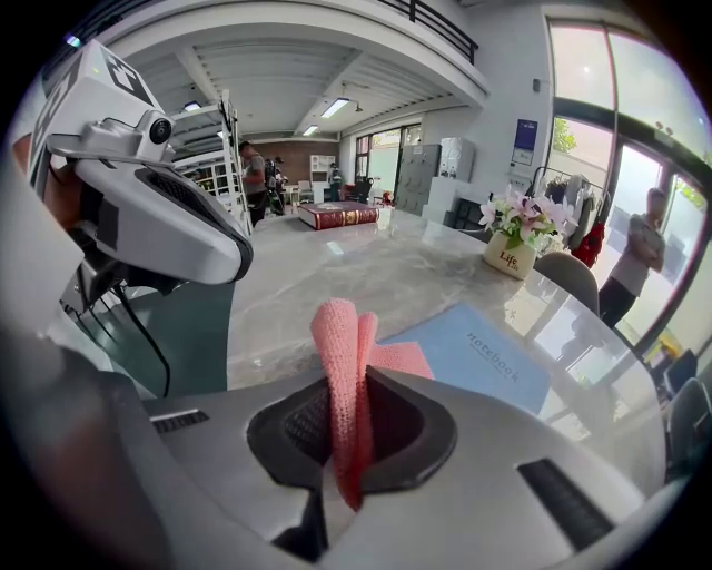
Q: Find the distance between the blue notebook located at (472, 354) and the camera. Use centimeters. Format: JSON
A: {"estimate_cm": 14.4}
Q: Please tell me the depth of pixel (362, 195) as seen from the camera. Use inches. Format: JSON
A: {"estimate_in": 148.1}
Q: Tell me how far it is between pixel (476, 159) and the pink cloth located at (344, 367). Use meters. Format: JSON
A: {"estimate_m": 3.414}
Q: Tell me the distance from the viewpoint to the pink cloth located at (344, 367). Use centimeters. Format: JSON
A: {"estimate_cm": 8.4}
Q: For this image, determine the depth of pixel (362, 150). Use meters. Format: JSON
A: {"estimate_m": 4.560}
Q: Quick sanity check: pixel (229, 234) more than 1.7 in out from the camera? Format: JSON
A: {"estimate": true}
